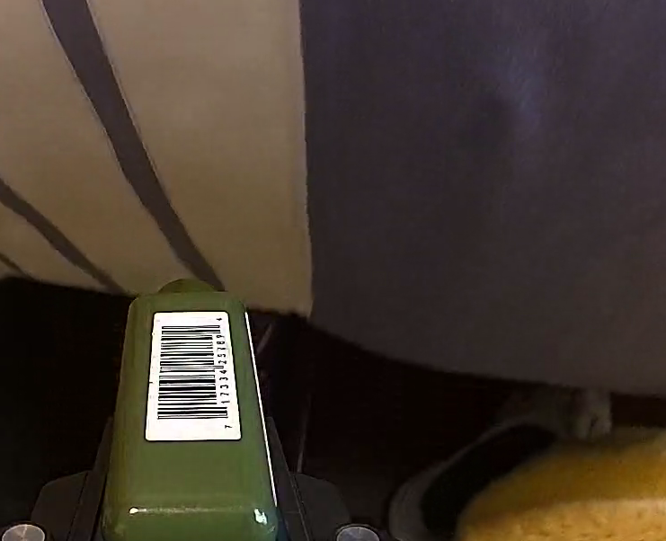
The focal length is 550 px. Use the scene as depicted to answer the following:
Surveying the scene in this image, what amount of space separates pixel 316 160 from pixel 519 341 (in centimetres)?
12.3

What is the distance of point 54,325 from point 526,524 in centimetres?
28.1

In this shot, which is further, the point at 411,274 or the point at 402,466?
the point at 402,466

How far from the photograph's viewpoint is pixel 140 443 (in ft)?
0.253

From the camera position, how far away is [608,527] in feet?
0.759

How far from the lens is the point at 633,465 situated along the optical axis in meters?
0.257

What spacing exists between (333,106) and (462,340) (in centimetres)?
13.9

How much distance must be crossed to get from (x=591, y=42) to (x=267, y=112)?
0.070m

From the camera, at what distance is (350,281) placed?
0.656 feet

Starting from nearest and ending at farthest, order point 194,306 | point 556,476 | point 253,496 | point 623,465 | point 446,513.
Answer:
point 253,496 → point 194,306 → point 623,465 → point 556,476 → point 446,513

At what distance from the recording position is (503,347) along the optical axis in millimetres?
220

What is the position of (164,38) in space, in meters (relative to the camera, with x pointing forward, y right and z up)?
(0.100, -0.031, 0.047)

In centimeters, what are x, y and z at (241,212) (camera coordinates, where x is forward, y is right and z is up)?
(16.0, -2.6, 1.7)

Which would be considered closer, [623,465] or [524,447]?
[623,465]

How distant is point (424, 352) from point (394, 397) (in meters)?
0.230

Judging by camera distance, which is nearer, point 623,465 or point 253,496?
point 253,496

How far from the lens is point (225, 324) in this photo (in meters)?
0.105

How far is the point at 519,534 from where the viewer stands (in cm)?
27.2

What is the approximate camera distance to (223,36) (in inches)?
3.91

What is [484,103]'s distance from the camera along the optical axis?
10.6cm

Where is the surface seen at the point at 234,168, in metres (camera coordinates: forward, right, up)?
(0.137, -0.024, 0.026)

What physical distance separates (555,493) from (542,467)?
35 mm

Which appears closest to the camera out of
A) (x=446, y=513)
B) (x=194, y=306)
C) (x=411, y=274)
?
(x=194, y=306)
